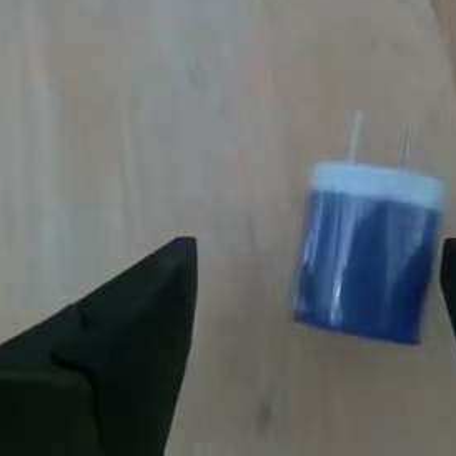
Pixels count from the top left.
- Not the length, the width: how wide is the purple plug-like roll near [365, 253]? Report lengths in centimeters.
- 2.8 cm
- Where along the depth axis is the purple plug-like roll near [365, 253], counting from the camera? Report lengths in centimeters.
- 10.8 cm
